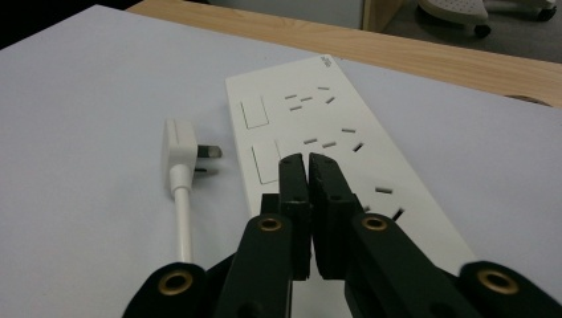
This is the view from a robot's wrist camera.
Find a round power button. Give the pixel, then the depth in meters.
not in view
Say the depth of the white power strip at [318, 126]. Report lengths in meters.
0.172 meters
